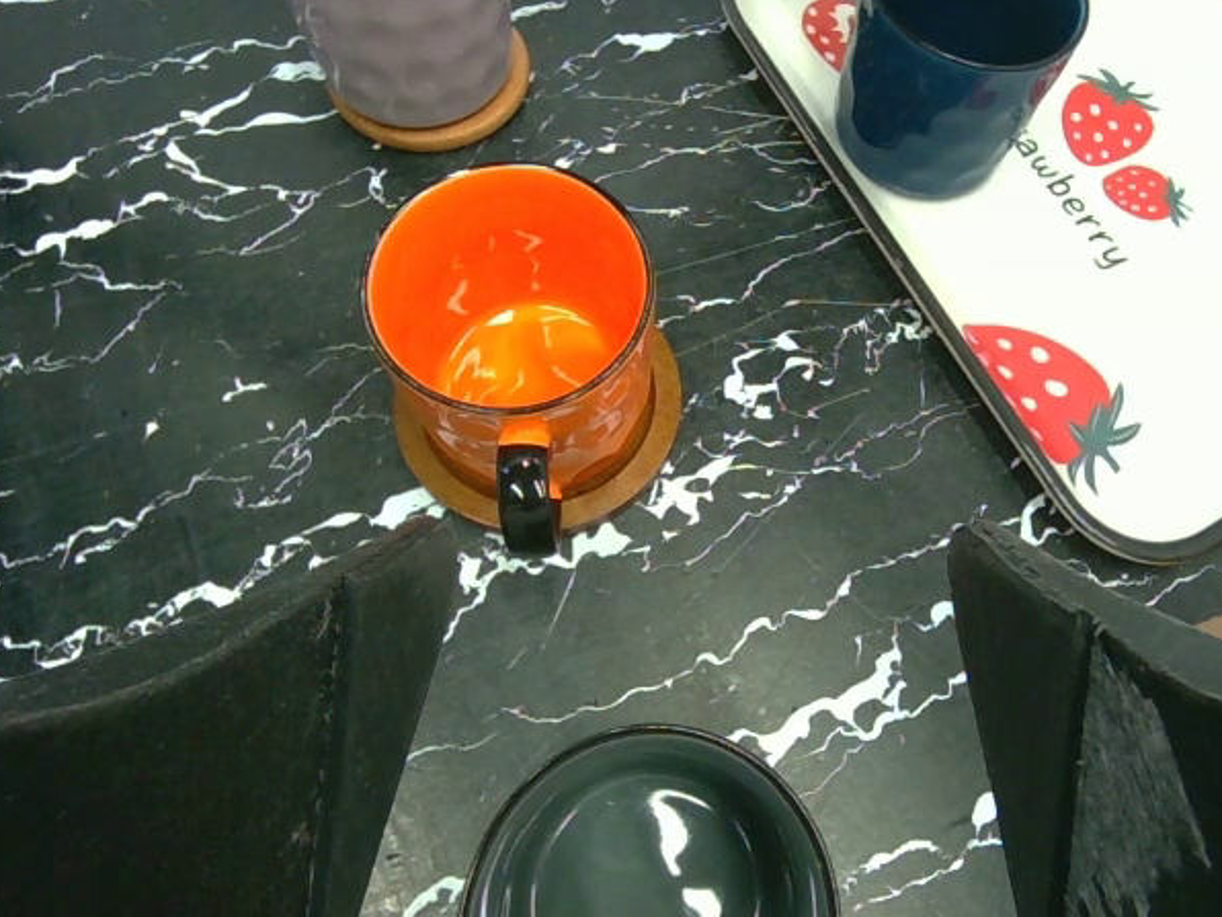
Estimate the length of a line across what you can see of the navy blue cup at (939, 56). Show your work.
Physical size ≈ 8.1 cm
Edges: (854, 38), (1054, 81)
Size in the image = √((1054 − 854)² + (81 − 38)²) = 205 px
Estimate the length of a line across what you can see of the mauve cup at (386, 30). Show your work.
Physical size ≈ 7.9 cm
Edges: (304, 30), (511, 30)
Size in the image = 511 − 304 = 207 px
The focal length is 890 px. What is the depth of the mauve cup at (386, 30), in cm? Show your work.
Distance = focal length × physical size ÷ size in the image = 890 × 7.9 ÷ 207 = 34.0 cm
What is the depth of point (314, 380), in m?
0.348
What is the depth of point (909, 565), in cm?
34.5
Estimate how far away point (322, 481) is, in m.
0.333
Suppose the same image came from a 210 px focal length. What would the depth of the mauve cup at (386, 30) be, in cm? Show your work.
Distance = focal length × physical size ÷ size in the image = 210 × 7.9 ÷ 207 = 8.0 cm
